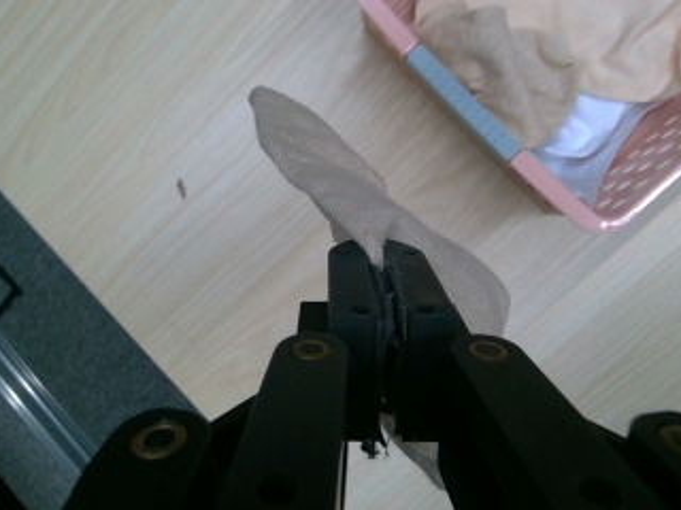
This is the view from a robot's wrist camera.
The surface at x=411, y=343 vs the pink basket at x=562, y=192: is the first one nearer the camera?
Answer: Yes.
